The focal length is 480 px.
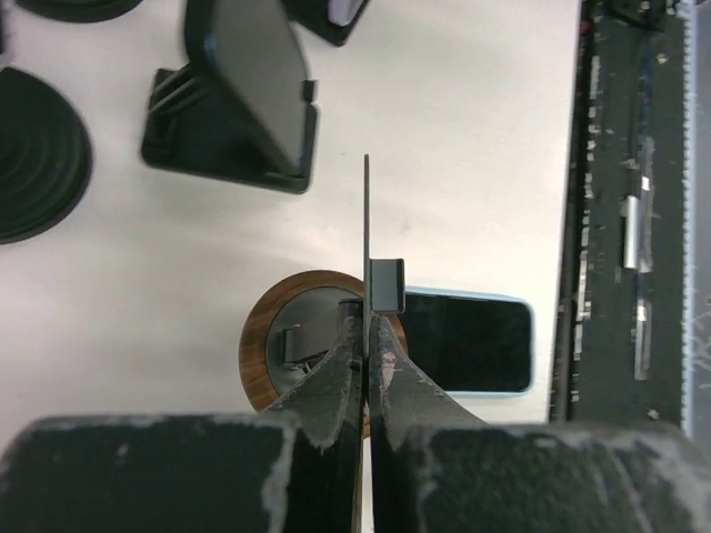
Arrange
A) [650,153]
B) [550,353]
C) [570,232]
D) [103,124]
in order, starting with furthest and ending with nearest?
[650,153] > [570,232] > [550,353] > [103,124]

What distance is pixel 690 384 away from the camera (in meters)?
0.414

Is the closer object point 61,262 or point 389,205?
point 61,262

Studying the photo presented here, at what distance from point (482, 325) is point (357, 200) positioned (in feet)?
0.439

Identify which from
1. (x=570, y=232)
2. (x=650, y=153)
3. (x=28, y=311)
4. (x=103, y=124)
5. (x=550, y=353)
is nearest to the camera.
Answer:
(x=28, y=311)

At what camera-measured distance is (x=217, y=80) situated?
185 mm

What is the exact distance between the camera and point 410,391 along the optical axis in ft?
0.289

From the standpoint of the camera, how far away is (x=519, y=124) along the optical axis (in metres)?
0.415

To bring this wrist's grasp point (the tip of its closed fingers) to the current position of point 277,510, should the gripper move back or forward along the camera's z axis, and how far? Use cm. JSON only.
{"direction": "back", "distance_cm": 11.6}

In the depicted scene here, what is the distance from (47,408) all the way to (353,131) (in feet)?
0.892

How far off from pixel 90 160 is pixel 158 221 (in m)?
0.056

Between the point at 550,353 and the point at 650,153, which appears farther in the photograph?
the point at 650,153

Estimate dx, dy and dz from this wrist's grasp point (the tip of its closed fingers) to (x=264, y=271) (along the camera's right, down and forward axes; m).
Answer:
(-0.066, -0.016, 0.184)

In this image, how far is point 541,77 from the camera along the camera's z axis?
1.413 ft

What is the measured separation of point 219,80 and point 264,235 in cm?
16.1

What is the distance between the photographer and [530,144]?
1.358 feet

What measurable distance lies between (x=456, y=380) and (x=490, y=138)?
20.4cm

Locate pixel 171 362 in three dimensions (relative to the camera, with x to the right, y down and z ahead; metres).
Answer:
(-0.116, 0.061, 0.308)

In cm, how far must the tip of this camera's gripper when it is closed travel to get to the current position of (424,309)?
20.6

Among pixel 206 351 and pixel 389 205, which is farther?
pixel 389 205

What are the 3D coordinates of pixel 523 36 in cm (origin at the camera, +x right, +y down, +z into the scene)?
(15.5, -21.1, 43.3)

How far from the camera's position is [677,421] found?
40.2cm

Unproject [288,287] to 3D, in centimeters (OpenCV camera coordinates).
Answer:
(-3.5, 1.1, 25.3)

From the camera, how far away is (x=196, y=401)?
0.308 m

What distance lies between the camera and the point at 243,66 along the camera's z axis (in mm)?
204

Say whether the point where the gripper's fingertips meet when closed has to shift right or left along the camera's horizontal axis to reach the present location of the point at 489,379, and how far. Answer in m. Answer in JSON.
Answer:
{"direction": "right", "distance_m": 0.096}

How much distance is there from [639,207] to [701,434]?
0.689 ft
